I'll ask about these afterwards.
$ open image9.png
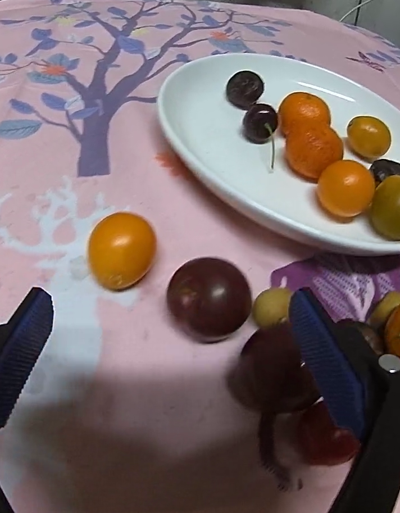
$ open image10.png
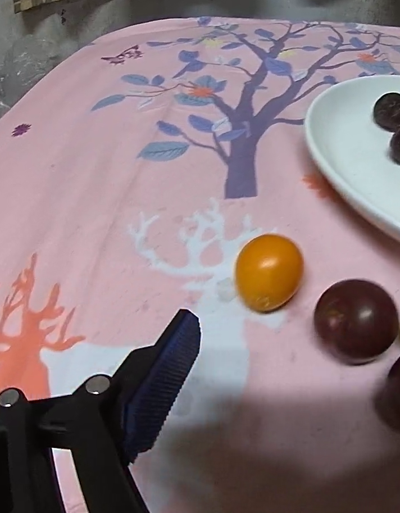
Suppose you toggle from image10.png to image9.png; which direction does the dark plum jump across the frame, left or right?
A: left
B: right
A
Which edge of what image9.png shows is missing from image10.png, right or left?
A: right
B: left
A
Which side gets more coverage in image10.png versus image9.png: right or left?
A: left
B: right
A
